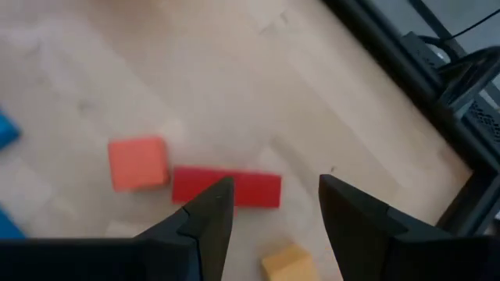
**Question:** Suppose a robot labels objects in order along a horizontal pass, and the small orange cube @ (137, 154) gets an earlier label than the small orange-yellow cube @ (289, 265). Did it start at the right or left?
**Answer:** left

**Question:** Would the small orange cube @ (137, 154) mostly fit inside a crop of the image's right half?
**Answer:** no

